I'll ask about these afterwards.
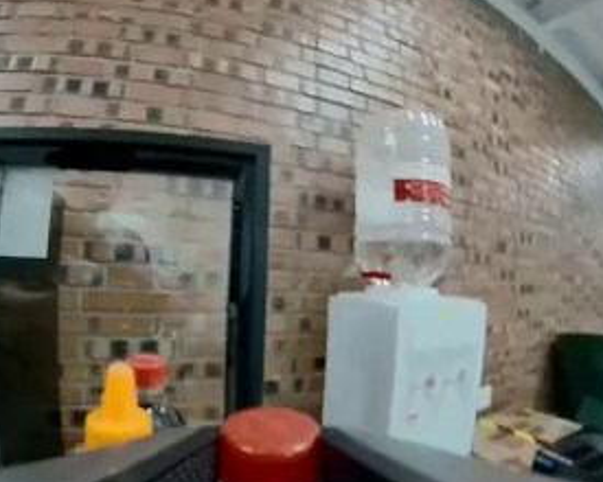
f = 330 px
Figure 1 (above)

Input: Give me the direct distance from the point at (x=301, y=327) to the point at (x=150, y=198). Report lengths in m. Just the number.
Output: 0.645
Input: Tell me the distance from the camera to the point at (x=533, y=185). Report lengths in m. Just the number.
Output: 1.523
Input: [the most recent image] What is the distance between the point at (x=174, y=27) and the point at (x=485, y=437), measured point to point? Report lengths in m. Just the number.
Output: 1.725
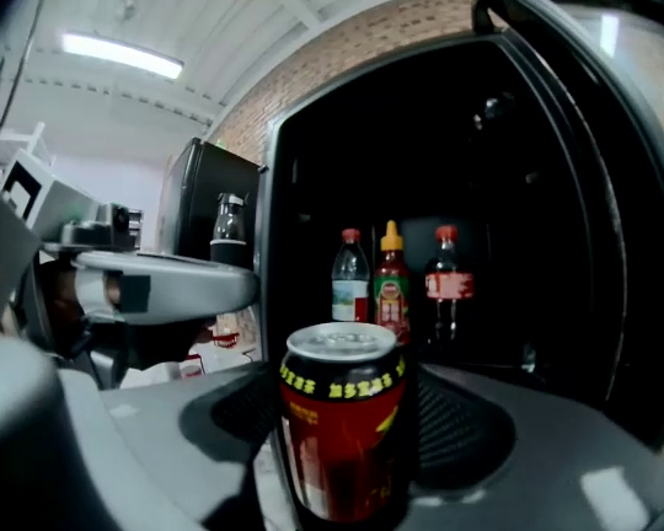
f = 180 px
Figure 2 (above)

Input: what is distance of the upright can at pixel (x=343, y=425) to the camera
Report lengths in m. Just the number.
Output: 0.060
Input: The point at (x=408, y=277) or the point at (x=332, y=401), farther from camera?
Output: point at (x=408, y=277)
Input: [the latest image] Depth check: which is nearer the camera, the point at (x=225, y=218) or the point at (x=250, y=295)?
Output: point at (x=250, y=295)
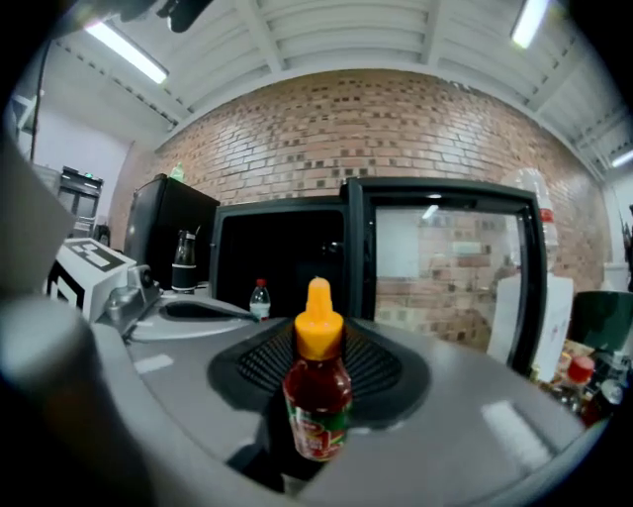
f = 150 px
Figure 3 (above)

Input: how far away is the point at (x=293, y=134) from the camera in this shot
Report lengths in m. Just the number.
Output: 0.781
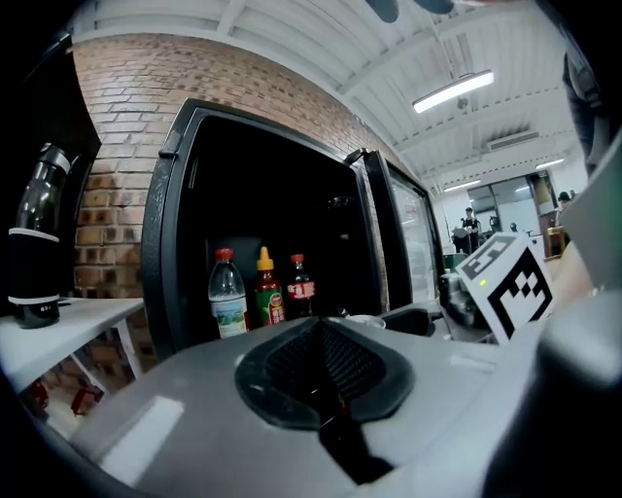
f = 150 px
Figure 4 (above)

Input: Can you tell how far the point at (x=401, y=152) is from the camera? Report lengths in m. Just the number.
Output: 2.357
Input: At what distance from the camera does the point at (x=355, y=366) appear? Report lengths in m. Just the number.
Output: 0.068
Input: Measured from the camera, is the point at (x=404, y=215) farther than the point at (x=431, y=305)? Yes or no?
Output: Yes.
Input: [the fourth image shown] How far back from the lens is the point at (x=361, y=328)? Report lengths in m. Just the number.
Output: 0.083
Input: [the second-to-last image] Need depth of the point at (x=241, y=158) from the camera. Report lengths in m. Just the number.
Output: 0.851
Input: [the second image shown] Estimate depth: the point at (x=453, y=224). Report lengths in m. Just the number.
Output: 0.377
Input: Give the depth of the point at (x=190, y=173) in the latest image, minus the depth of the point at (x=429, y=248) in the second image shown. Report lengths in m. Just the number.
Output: -0.266
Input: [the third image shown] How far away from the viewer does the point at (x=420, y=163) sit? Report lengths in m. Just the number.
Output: 0.608
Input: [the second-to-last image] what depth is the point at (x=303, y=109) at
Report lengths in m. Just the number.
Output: 0.792
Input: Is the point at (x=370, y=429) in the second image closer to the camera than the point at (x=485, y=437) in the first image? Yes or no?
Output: Yes.
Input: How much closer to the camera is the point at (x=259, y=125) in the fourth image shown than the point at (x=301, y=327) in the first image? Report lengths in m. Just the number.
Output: 0.735
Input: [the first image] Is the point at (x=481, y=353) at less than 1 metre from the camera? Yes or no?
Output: Yes.
